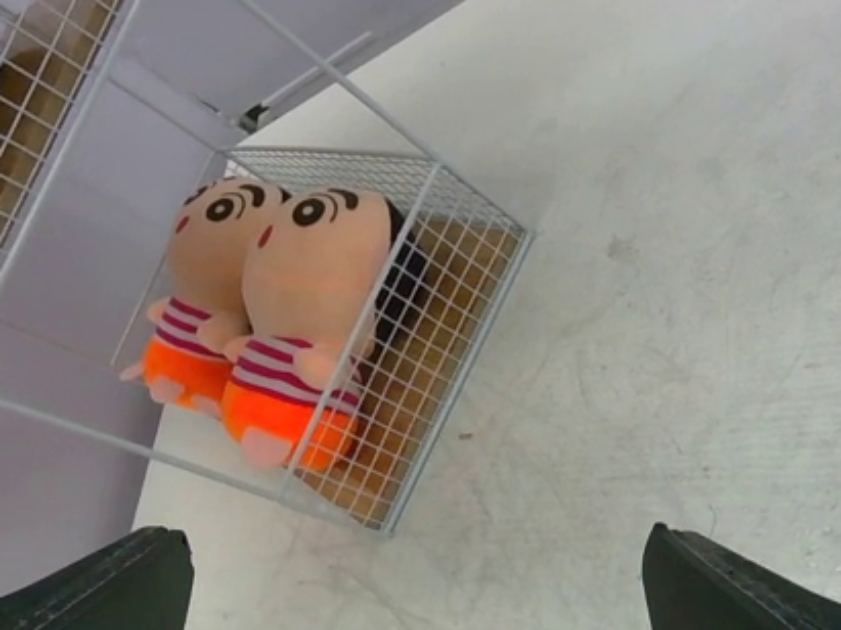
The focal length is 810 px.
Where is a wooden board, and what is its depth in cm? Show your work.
Position in the image: (410, 385)
Edge pixels: (338, 505), (474, 228)
Apparent size = sqrt((474 - 338)^2 + (505 - 228)^2) = 309 px
Physical size: about 18.7 cm
Depth = focal length * physical size / apparent size = 810 * 18.7 / 309 = 49.0 cm
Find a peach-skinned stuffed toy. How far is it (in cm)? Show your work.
Position in the image: (183, 367)
Edge pixels: (170, 401), (245, 178)
Apparent size = sqrt((245 - 170)^2 + (401 - 178)^2) = 235 px
Physical size: about 16.6 cm
Depth = focal length * physical size / apparent size = 810 * 16.6 / 235 = 57.2 cm
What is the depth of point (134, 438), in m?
0.75
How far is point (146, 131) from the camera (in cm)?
79.2
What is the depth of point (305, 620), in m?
0.50
